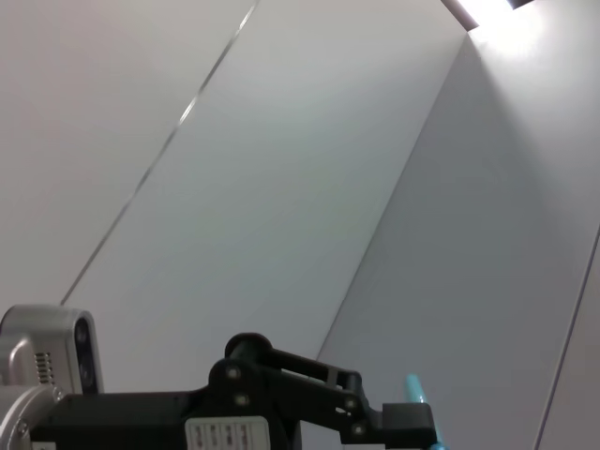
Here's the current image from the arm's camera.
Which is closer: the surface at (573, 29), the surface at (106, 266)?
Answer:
the surface at (106, 266)
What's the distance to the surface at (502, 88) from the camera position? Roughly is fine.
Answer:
36 inches
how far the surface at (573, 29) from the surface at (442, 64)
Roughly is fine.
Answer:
10 inches
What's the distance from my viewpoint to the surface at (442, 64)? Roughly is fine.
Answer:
42 inches
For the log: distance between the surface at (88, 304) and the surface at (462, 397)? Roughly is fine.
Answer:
18 inches
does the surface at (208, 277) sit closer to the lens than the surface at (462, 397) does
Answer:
no
